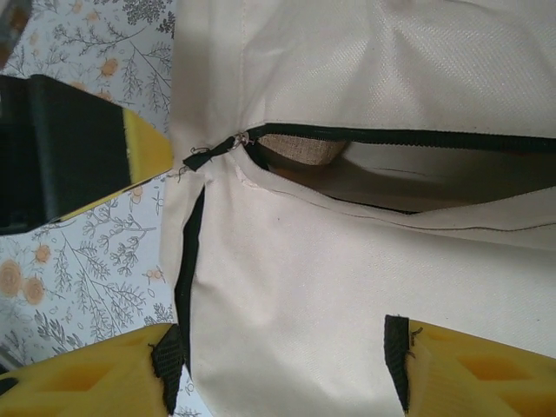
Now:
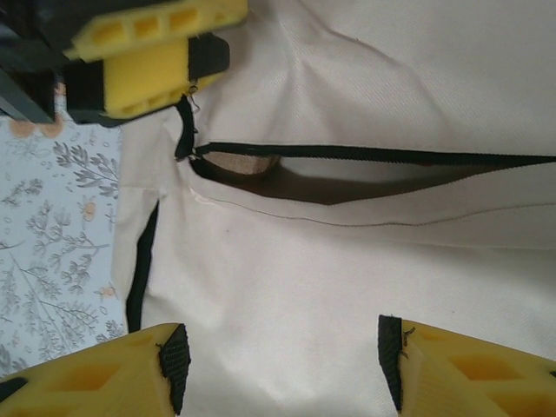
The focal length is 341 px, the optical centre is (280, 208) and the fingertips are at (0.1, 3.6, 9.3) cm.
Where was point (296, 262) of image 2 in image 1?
[358, 257]
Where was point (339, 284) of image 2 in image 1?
[406, 282]
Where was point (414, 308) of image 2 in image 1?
[492, 314]
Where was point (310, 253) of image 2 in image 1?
[377, 247]
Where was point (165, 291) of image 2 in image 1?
[214, 279]
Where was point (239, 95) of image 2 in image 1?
[305, 69]
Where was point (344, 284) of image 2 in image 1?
[412, 283]
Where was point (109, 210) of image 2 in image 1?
[156, 193]
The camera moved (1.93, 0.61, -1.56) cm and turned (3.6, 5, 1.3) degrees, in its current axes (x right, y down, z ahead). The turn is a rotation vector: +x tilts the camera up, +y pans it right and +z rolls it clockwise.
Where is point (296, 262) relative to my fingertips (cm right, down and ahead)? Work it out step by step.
In image 1: (358, 257)
Lens distortion: small
Corrected for the turn = (358, 257) rotated by (-3.6, -5, -1.3) degrees = (329, 277)
Shift in x = 329 - 296 = 33 px
Pixels from centre = 329 - 280 = 49 px
Depth = (focal length × move right - pixels from centre × move ahead) / shift = (341 × 1.93 - 49 × (-1.56)) / 33 = (658.13 - (-76.44)) / 33 = 734.57 / 33 = 22.3 cm
Right of the camera = (x - centre x) × depth / focal length = (296 - 280) × 22.3 / 341 = 1.0 cm
Down from the camera = (y - centre y) × depth / focal length = (262 - 208) × 22.3 / 341 = 3.5 cm
Offset = (right, down, depth) - fingertips = (1.0, 3.5, 22.3) - (0.1, 3.6, 9.3) = (0.9, -0.1, 13.0) cm
Between the fingers? no
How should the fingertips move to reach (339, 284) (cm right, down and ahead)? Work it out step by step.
In image 1: (406, 282)
Lens distortion: small
Corrected for the turn = (406, 282) rotated by (-3.6, -5, -1.3) degrees = (377, 300)
Shift in x = 377 - 339 = 38 px
Pixels from centre = 377 - 280 = 97 px
Depth = (focal length × move right - pixels from centre × move ahead) / shift = (341 × 1.93 - 97 × (-1.56)) / 38 = (658.13 - (-151.32)) / 38 = 809.45 / 38 = 21.3 cm
Right of the camera = (x - centre x) × depth / focal length = (339 - 280) × 21.3 / 341 = 3.7 cm
Down from the camera = (y - centre y) × depth / focal length = (284 - 208) × 21.3 / 341 = 4.7 cm
Offset = (right, down, depth) - fingertips = (3.7, 4.7, 21.3) - (0.1, 3.6, 9.3) = (3.6, 1.1, 12.0) cm
Between the fingers? no
